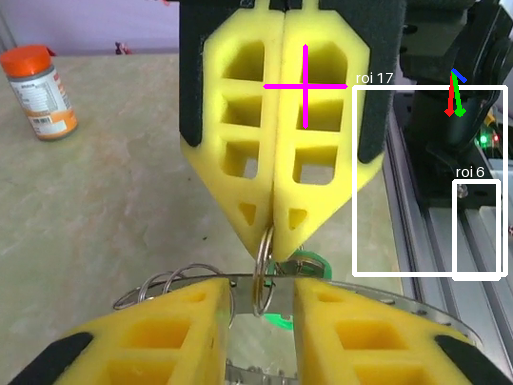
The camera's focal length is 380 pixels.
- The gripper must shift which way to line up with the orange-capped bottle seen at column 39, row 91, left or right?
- left
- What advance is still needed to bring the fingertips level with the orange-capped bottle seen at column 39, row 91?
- 0.344 m
